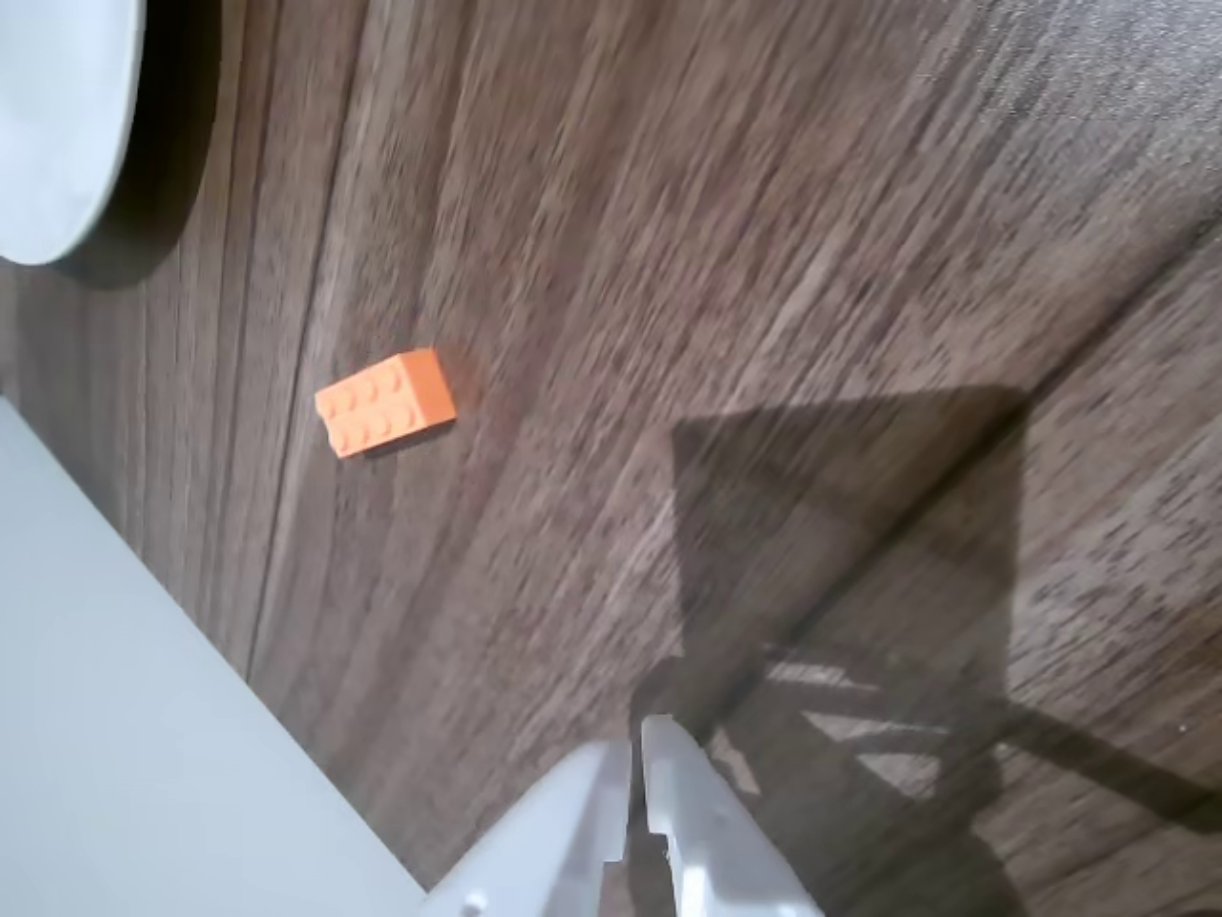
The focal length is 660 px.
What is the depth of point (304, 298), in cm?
17.6
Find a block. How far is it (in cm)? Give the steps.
Position in the image: (388, 404)
Endpoints: (371, 365), (400, 442)
Span in pixels = √((400 - 371)² + (442 - 365)²) = 82 px
True span ≈ 1.8 cm
Depth = focal length · true span / span in pixels = 660 · 1.8 / 82 = 14.5 cm
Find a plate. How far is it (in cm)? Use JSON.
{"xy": [58, 115], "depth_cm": 21.2}
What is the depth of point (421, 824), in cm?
21.6
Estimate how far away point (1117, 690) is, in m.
0.092
